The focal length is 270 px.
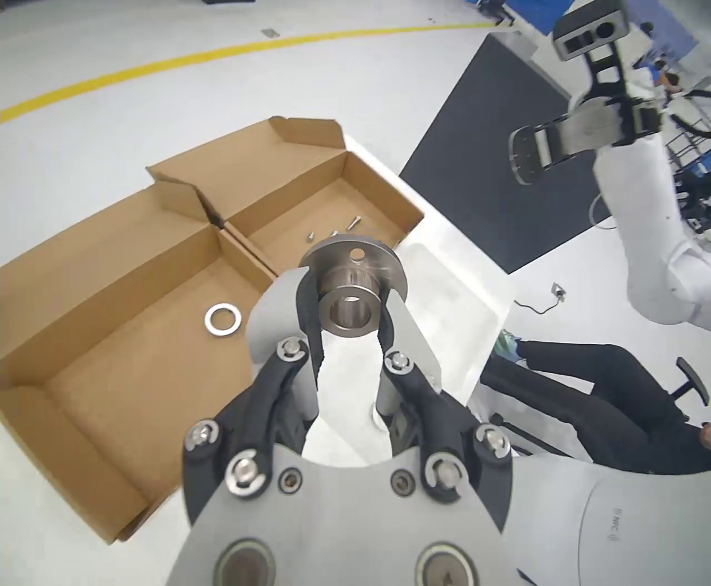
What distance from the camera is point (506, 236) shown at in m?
1.196

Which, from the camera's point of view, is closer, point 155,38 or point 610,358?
point 610,358

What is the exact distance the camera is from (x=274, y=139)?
0.634 meters

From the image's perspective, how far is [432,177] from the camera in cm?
125.0

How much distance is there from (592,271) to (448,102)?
2.100 m

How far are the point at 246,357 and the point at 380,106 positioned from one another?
2461 mm

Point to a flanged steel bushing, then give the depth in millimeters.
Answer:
[356, 276], 126 millimeters

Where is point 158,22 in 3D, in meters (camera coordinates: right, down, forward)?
(-1.330, -1.939, 1.664)

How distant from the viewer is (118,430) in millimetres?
310

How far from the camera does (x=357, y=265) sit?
5.01 inches

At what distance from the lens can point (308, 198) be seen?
0.549 metres

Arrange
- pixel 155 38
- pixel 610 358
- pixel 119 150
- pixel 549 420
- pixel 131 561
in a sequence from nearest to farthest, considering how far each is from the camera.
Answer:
pixel 131 561 → pixel 610 358 → pixel 119 150 → pixel 549 420 → pixel 155 38

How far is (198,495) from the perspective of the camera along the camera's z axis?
0.061 m

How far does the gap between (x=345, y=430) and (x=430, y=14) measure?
221.22 inches

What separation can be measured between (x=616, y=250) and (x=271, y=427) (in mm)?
3666

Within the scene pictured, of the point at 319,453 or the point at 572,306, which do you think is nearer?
the point at 319,453

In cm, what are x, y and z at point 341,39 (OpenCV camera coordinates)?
(-4.2, -246.9, 240.6)

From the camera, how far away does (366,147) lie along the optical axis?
6.133ft
